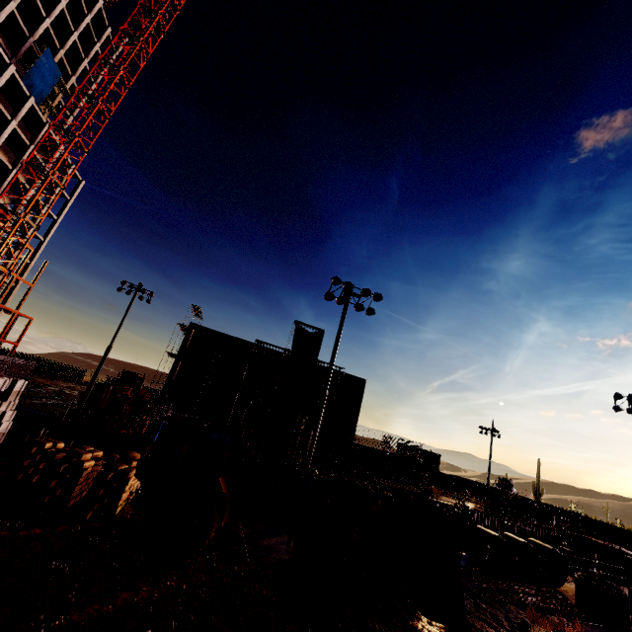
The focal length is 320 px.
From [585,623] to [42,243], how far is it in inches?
2688

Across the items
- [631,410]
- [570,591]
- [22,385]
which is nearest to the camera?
[22,385]

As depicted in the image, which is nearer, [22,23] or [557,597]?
[557,597]

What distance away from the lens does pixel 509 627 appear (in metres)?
10.0

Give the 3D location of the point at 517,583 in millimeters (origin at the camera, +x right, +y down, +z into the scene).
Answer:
(9306, 12310, 14562)

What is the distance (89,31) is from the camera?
4959 cm

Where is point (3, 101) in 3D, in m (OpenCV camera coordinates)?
(-39.04, -26.83, 39.47)

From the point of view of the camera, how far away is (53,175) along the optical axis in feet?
99.6

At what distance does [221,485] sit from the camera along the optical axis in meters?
8.80

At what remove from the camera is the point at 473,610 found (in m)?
10.2

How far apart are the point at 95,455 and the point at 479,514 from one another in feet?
142

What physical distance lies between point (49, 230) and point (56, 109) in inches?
767

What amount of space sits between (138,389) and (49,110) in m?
43.6

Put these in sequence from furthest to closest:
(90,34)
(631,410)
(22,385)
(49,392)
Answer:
(90,34), (49,392), (631,410), (22,385)

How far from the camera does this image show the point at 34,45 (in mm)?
41031

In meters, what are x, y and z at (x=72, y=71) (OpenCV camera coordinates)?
(-37.50, -37.66, 48.69)

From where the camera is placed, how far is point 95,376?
24.3m

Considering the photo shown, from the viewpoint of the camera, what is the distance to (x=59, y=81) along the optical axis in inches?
1785

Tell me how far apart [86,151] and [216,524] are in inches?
1609

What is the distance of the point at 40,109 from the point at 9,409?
55.2 m

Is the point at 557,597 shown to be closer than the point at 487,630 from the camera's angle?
No

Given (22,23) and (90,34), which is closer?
(22,23)

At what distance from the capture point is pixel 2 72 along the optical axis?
112 feet
